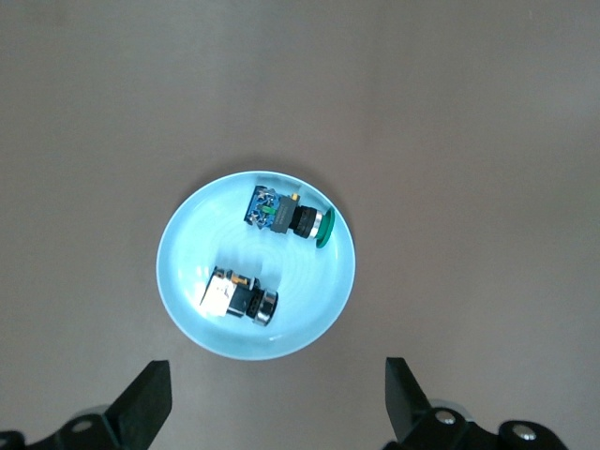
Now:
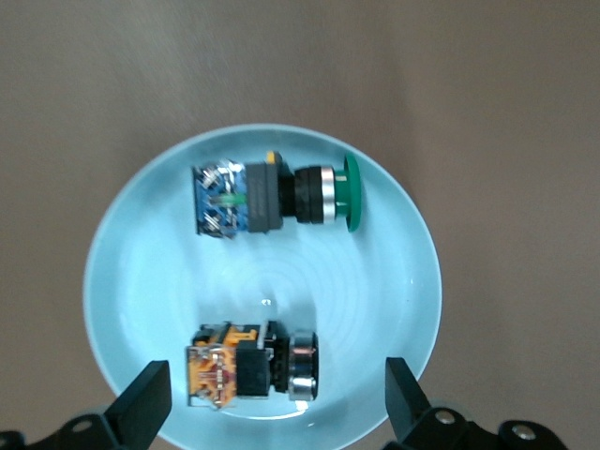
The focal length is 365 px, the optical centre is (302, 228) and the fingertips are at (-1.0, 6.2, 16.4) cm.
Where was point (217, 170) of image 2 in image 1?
[266, 192]
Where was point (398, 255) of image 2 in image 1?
[334, 268]
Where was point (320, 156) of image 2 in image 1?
[317, 204]
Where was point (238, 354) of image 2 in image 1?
[236, 289]
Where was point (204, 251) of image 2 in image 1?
[235, 227]
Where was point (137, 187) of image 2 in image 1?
[216, 182]
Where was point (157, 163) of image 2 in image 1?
[233, 175]
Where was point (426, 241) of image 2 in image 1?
[351, 267]
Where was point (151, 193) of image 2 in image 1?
[220, 187]
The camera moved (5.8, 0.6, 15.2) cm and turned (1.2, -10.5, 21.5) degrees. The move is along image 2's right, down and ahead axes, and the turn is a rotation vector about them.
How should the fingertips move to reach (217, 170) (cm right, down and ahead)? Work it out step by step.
Same point in image 1: (266, 192)
Lens distortion: small
Corrected for the turn = (266, 192) rotated by (-1.2, 10.5, -21.5) degrees = (322, 203)
Parallax in x = 322 - 217 = 105 px
Pixels from centre = 322 - 302 = 20 px
Depth = (focal length × move right - pixels from centre × move ahead) / parallax = (365 × 5.8 - 20 × 15.2) / 105 = (2117 - 304) / 105 = 1813 / 105 = 17.3 cm
Right of the camera = (x - centre x) × depth / focal length = (217 - 302) × 17.3 / 365 = -4.0 cm
Down from the camera = (y - centre y) × depth / focal length = (170 - 228) × 17.3 / 365 = -2.7 cm
Offset = (right, down, depth) - fingertips = (-4.0, -2.7, 17.3) - (-1.0, 6.2, 16.4) = (-3.0, -8.9, 0.9) cm
Between the fingers? no
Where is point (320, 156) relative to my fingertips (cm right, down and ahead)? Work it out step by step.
Same point in image 1: (317, 204)
Lens distortion: small
Corrected for the turn = (317, 204) rotated by (-1.2, 10.5, -21.5) degrees = (375, 195)
Parallax in x = 375 - 320 = 55 px
Pixels from centre = 375 - 302 = 73 px
Depth = (focal length × move right - pixels from centre × move ahead) / parallax = (365 × 5.8 - 73 × 15.2) / 55 = (2117 - 1109.6) / 55 = 1007.4 / 55 = 18.3 cm
Right of the camera = (x - centre x) × depth / focal length = (320 - 302) × 18.3 / 365 = 0.9 cm
Down from the camera = (y - centre y) × depth / focal length = (156 - 228) × 18.3 / 365 = -3.6 cm
Offset = (right, down, depth) - fingertips = (0.9, -3.6, 18.3) - (-1.0, 6.2, 16.4) = (1.9, -9.8, 1.9) cm
Between the fingers? no
